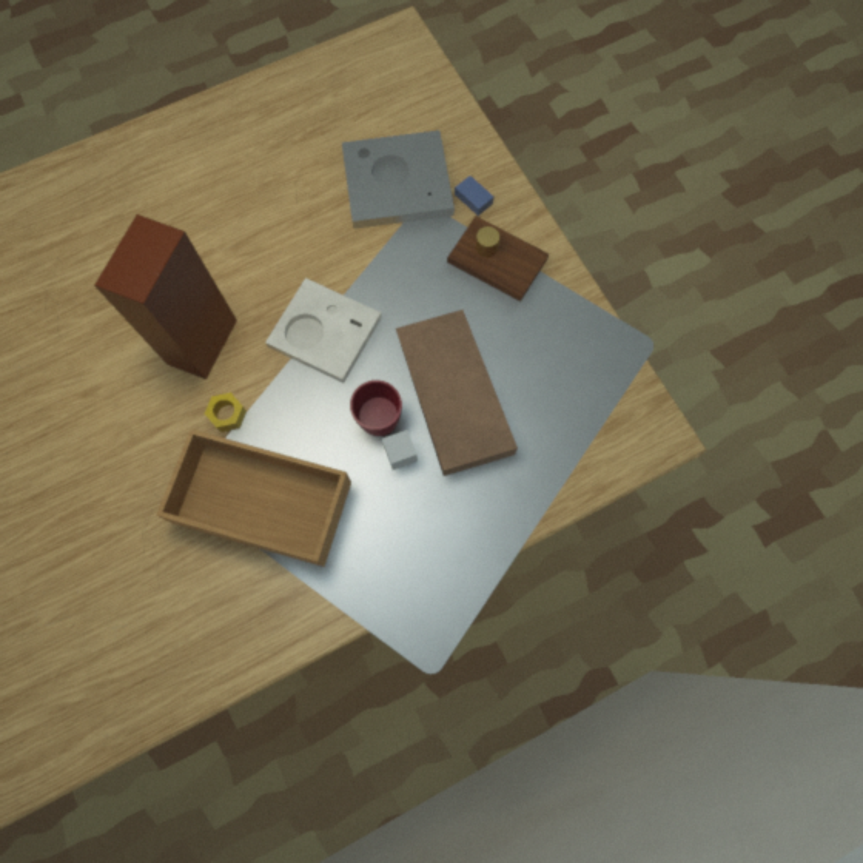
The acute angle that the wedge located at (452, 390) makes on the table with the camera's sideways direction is 73°.
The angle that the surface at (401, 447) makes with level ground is 0°.
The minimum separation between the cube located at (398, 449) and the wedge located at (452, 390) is 2.3 centimetres.
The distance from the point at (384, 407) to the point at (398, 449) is 6.6 centimetres.
